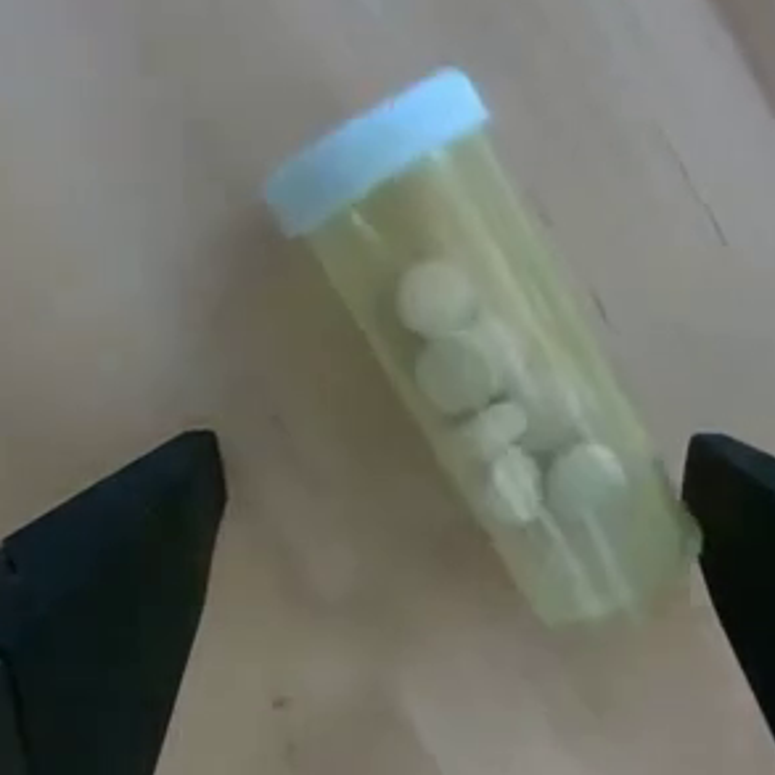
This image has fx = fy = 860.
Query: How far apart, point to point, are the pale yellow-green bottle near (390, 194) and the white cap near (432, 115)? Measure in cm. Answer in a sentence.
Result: The white cap near (432, 115) lies at a distance from the pale yellow-green bottle near (390, 194) of about 0.9 cm.
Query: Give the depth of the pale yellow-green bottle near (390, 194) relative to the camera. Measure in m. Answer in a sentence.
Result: The z-distance from the camera to the pale yellow-green bottle near (390, 194) is 0.093 m.
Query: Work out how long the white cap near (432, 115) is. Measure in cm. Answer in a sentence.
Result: Measured end to end, the white cap near (432, 115) is approximately 2.6 cm.
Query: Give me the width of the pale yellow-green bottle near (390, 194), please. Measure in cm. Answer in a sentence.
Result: Edge to edge, the pale yellow-green bottle near (390, 194) spans 2.3 cm.
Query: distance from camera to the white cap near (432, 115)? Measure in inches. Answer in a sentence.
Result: The white cap near (432, 115) appears at a camera distance of 3.6 in.
